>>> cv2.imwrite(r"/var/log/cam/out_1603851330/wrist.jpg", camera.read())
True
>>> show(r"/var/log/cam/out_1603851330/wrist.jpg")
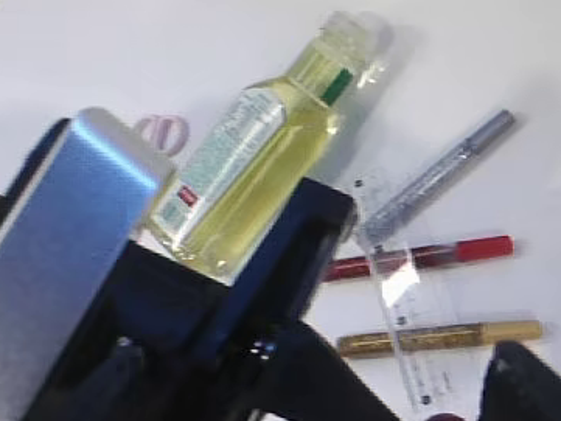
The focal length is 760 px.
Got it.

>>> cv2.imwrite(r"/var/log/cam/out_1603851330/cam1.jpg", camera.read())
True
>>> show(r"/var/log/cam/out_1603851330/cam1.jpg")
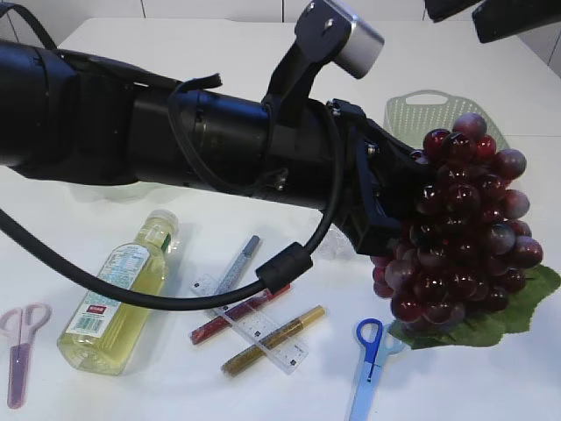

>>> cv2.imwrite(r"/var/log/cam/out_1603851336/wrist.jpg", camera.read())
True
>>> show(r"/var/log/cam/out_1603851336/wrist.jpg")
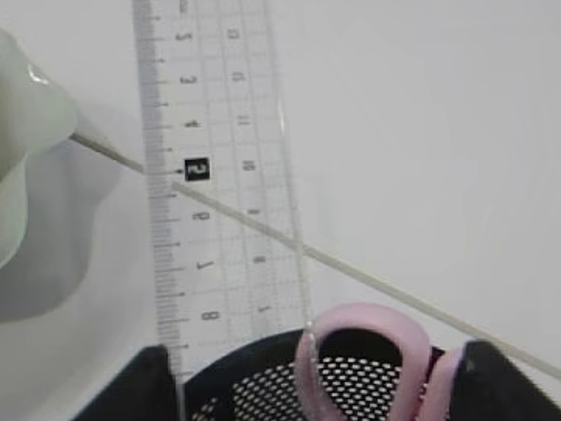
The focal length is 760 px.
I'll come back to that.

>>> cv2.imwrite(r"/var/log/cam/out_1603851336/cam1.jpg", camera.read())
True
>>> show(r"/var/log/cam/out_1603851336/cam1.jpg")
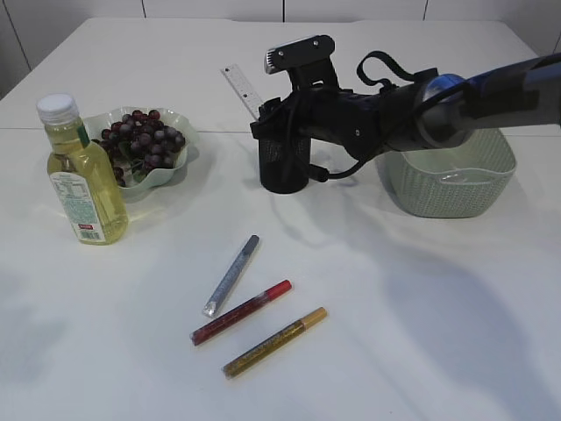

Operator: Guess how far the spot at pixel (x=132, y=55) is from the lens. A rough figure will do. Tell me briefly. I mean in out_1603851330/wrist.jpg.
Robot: Close to 70 centimetres.
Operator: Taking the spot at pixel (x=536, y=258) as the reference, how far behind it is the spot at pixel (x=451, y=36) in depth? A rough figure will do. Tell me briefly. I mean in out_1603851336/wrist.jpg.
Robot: Around 13 centimetres deeper.
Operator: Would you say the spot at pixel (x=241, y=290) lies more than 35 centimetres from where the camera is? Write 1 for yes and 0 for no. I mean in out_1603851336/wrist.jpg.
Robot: 0
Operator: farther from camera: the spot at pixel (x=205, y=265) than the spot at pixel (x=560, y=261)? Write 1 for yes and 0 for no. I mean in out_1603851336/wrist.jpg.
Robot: 0
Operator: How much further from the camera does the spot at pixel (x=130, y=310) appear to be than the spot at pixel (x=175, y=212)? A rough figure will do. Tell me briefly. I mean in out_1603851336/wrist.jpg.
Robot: 14 centimetres more distance.
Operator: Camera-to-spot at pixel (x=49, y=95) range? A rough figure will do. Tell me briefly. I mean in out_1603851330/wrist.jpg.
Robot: Depth: 74 centimetres.
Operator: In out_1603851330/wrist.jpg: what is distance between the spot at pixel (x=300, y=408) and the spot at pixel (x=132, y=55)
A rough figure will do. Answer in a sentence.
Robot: They're about 56 centimetres apart.
